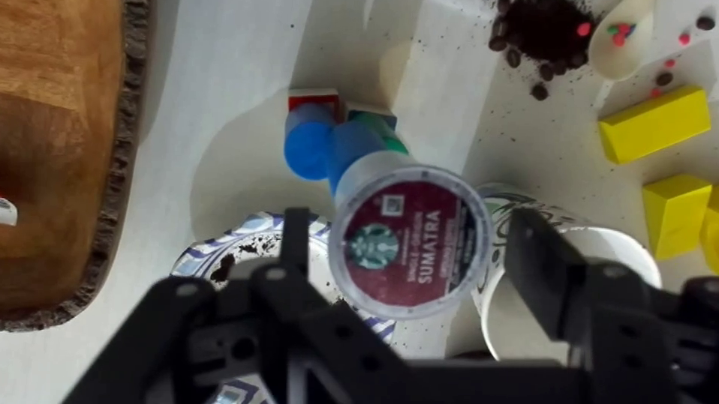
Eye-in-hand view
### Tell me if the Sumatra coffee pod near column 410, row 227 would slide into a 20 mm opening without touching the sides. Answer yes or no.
No

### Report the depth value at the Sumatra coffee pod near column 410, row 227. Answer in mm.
172 mm

